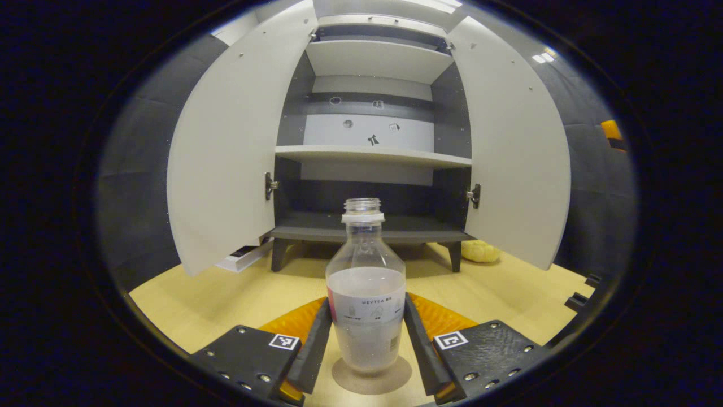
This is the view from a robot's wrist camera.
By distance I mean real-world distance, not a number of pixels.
The spot at pixel (295, 211) is how far from the spot at pixel (317, 267)?

Straight line: 22.7 cm.

From the viewpoint of this shot, is the spot at pixel (374, 181) under 40 cm away?

no

Which is nearer to us in this shot, the spot at pixel (240, 302) or the spot at pixel (377, 238)?

The spot at pixel (377, 238).

